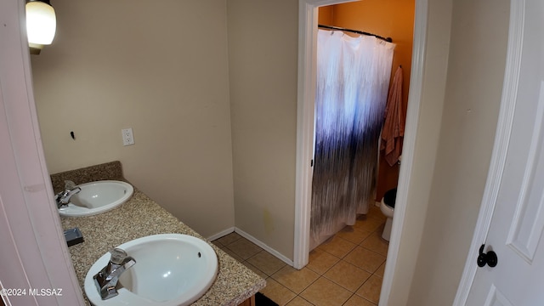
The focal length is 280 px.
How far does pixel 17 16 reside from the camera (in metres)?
0.33

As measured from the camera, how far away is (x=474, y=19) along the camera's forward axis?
43.2 inches

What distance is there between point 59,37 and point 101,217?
3.42 ft

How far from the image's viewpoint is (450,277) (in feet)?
4.17

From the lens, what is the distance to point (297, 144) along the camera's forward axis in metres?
2.03

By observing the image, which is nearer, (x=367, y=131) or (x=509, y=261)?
(x=509, y=261)

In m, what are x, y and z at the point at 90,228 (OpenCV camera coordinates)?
(-0.88, 0.36, 1.36)

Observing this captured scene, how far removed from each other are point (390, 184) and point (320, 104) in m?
1.67

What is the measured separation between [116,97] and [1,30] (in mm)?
1728

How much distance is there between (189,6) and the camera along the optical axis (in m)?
2.07

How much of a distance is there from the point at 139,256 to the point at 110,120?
1.07 m

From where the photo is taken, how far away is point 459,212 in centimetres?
121

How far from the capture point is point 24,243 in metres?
0.38

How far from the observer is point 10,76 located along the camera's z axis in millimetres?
330

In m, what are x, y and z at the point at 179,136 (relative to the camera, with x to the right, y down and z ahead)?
(-0.73, -0.13, 2.23)

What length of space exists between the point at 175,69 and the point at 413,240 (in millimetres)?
1958

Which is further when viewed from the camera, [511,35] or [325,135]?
[325,135]

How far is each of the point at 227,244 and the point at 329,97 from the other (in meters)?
1.63

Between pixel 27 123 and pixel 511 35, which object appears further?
pixel 511 35

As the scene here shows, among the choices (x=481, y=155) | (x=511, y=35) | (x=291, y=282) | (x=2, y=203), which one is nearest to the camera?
(x=2, y=203)

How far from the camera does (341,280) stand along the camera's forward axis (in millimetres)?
2186

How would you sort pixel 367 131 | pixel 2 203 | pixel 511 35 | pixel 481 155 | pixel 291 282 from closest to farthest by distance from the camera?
pixel 2 203 < pixel 511 35 < pixel 481 155 < pixel 291 282 < pixel 367 131

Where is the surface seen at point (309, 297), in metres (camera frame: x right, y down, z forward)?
(0.27, 1.04, 2.02)
